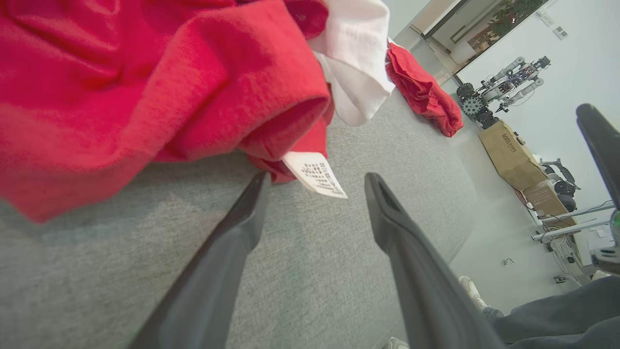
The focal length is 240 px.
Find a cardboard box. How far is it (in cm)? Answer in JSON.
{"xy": [517, 166], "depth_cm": 196.7}
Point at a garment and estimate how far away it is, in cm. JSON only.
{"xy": [431, 102], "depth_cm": 34.8}
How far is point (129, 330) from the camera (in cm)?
7.6
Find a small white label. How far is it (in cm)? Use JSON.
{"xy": [319, 184], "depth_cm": 10.6}
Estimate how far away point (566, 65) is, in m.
2.418
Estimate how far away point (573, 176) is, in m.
2.464
